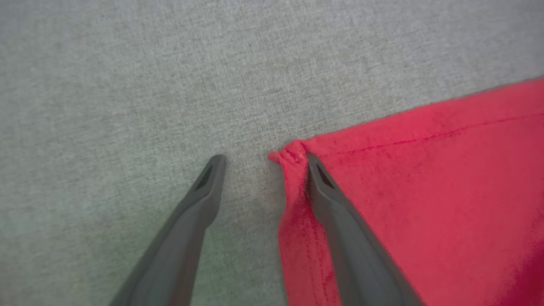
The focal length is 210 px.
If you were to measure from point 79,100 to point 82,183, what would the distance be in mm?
39

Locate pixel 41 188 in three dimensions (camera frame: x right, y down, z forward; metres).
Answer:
(-0.107, 0.019, 0.091)

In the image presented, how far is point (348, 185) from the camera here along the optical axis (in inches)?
3.80

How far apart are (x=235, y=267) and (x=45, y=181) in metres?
0.097

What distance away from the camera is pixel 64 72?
0.315 ft

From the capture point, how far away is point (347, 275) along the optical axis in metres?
0.060

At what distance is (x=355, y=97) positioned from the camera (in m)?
0.098

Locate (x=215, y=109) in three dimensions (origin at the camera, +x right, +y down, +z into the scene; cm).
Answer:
(-2.5, -1.8, 9.5)

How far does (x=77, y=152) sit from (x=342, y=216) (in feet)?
0.387

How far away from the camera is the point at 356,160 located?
9.8cm

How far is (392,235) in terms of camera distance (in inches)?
3.71

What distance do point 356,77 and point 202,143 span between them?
0.079 metres

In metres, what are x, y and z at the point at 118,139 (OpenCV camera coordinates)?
(-0.070, -0.004, 0.093)

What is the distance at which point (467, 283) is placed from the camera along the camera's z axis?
95 mm

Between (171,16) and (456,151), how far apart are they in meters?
0.156

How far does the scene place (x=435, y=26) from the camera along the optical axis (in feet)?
0.336

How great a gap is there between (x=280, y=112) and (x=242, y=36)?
42 mm

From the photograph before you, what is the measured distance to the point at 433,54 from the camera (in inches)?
3.98
